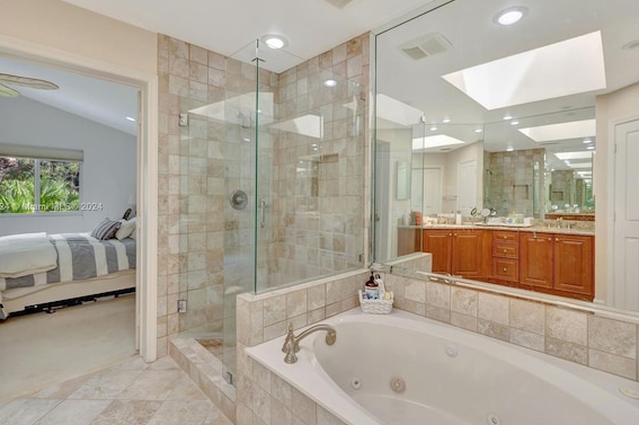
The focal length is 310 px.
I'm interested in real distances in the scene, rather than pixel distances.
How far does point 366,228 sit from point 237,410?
143cm

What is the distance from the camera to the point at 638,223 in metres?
1.38

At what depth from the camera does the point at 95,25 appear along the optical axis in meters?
2.09

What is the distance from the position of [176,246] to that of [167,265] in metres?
0.16

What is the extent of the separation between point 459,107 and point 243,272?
68.2 inches

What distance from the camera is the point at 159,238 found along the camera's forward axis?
7.87 ft

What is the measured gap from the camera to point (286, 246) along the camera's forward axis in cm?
251

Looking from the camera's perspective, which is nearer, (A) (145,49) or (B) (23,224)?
(A) (145,49)

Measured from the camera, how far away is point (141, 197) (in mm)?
2433

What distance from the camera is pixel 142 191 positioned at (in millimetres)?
2412

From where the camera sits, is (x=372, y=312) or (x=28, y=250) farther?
(x=28, y=250)

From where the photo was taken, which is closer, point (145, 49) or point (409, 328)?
point (409, 328)

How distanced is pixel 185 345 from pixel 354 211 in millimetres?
1670

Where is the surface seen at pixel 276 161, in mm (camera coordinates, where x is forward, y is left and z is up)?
(2335, 326, 386)

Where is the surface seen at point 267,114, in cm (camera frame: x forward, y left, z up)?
(226, 38, 72)

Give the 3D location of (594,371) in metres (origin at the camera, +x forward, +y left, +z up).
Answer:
(1.39, -1.22, -0.70)

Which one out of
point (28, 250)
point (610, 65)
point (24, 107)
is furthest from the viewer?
point (24, 107)

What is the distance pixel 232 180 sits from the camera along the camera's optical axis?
7.73 feet

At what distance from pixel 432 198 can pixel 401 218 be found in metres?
0.29

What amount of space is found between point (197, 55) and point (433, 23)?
187 centimetres

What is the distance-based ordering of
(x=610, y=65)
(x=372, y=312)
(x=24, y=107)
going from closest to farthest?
(x=610, y=65) < (x=372, y=312) < (x=24, y=107)

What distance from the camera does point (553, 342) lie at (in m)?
1.51

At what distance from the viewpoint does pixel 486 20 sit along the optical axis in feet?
6.00
